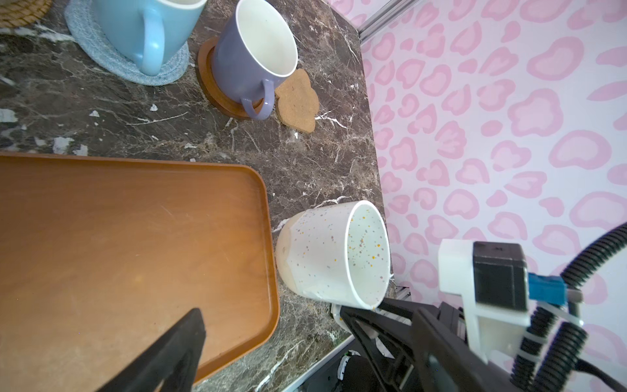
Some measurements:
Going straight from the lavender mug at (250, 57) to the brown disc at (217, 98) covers 3.3in.
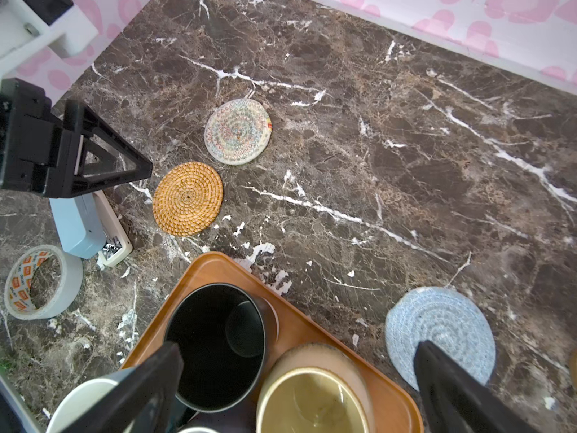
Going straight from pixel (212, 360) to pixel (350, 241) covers 7.7in.
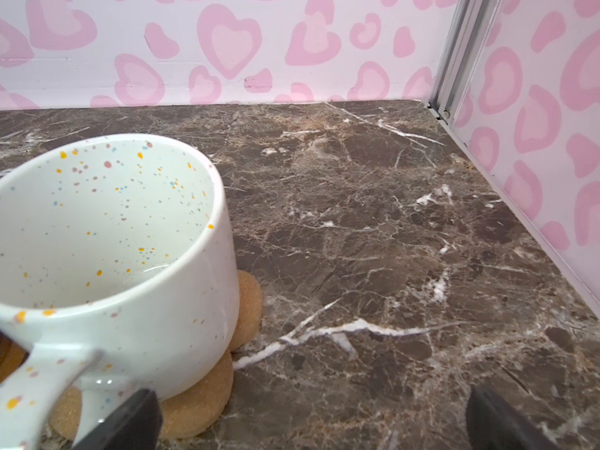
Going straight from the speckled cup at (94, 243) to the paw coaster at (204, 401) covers 3.8in.
